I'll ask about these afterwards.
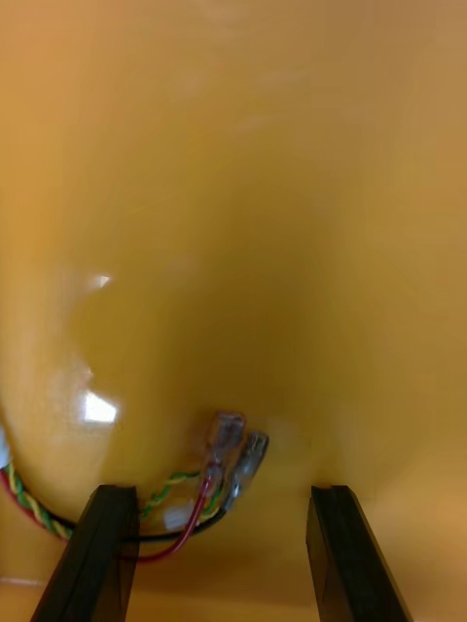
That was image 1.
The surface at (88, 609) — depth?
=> approx. 7cm
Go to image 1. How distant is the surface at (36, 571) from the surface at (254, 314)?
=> approx. 11cm
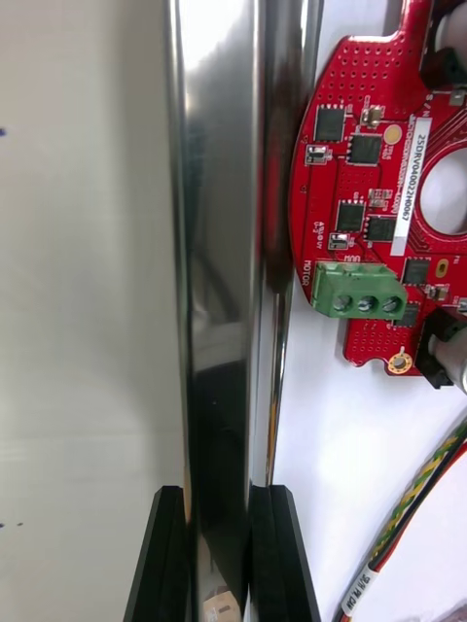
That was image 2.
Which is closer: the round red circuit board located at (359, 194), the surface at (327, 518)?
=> the round red circuit board located at (359, 194)
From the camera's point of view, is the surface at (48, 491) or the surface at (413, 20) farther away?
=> the surface at (48, 491)
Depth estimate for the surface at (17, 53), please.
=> approx. 8cm
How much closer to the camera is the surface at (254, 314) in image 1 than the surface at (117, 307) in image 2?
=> 2cm
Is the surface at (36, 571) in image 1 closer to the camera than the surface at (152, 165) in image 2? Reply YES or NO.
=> NO
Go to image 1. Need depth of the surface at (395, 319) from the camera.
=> approx. 8cm
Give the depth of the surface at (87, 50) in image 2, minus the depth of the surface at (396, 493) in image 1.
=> -2cm
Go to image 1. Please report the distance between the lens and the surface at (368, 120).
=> approx. 6cm
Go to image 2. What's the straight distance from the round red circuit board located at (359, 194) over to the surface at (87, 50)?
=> approx. 7cm
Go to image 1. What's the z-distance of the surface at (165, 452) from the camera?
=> approx. 10cm
